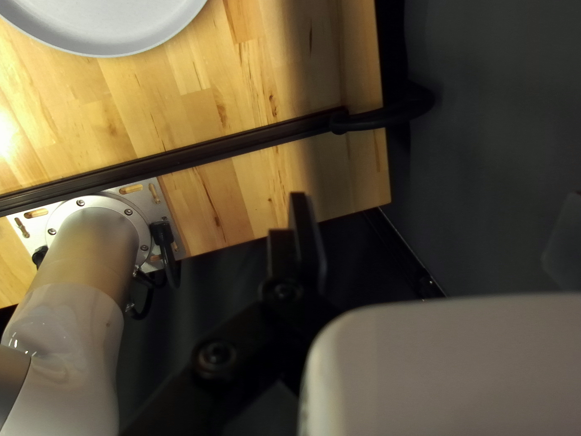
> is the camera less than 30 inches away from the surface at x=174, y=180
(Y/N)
Y
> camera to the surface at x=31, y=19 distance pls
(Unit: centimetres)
39.1 centimetres
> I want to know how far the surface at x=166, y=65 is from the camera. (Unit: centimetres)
44.6 centimetres
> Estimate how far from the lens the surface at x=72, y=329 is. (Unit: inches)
13.4 inches
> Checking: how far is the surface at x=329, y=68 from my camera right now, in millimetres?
482 millimetres
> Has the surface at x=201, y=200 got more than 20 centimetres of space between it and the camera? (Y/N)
Y
